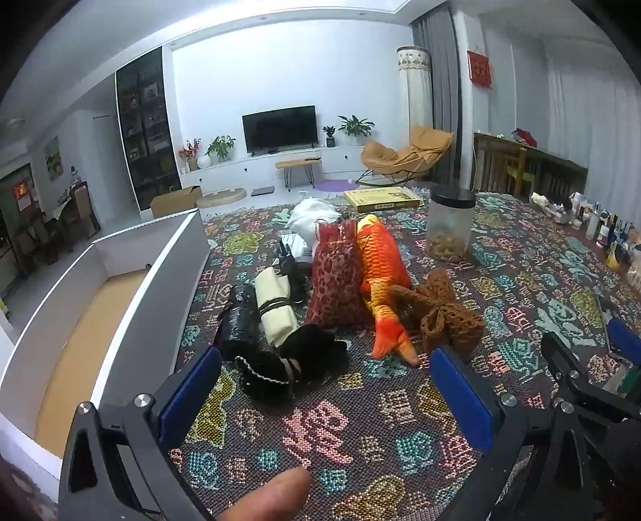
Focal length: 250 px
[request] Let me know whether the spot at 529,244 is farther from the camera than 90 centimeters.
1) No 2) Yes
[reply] 1) No
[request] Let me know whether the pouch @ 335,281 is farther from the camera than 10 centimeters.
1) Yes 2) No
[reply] 1) Yes
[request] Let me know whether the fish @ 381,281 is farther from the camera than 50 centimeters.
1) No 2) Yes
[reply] 1) No
